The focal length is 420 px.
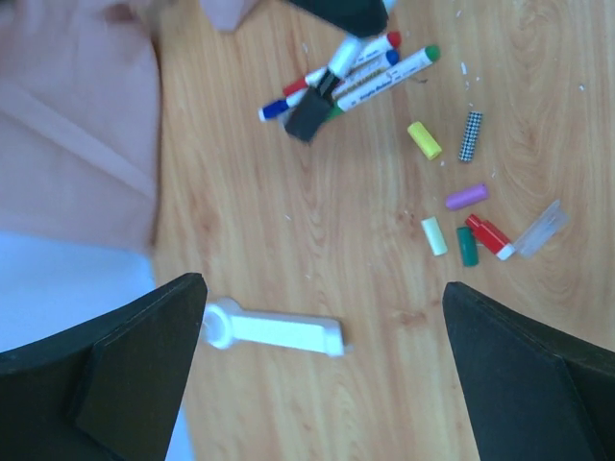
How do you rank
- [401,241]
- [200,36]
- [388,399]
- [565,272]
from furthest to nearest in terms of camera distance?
[200,36], [388,399], [401,241], [565,272]

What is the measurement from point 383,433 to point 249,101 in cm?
36.9

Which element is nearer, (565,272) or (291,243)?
(565,272)

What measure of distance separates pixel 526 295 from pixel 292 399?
30.1cm

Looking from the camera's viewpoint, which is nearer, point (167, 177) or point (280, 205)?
point (280, 205)

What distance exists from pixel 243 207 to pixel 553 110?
0.320m

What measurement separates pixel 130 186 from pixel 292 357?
0.302 m

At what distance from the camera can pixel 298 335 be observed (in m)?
0.431

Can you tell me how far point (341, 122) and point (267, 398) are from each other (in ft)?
1.143

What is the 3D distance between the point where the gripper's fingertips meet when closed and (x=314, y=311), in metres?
0.297

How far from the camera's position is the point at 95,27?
0.451 metres

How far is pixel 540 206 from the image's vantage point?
28.3cm

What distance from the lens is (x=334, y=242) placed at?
0.405 metres

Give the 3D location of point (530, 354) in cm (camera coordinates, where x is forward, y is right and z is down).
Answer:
(8.4, 4.7, 2.6)

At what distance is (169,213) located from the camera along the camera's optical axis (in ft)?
1.884

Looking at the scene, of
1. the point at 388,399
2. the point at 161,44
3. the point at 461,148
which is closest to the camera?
the point at 461,148

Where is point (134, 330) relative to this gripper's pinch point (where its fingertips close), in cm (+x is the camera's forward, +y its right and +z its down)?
(-5.1, -4.6, 0.3)

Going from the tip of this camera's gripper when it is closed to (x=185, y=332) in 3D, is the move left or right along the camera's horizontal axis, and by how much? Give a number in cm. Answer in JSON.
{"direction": "left", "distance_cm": 4.4}

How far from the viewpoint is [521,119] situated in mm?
280

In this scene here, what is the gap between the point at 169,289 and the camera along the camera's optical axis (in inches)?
4.97

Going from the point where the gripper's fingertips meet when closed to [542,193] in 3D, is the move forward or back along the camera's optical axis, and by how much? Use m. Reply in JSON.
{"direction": "forward", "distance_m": 0.132}

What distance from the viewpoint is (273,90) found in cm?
41.7

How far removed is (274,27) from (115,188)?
28.8 centimetres

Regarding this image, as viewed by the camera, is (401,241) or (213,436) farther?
(213,436)

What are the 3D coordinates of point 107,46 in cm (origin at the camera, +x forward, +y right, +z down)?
(47.6, -22.6, -20.8)

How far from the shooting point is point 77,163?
50.1 cm

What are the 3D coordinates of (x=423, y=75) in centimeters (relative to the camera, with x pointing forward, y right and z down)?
(31.8, 9.0, -12.0)
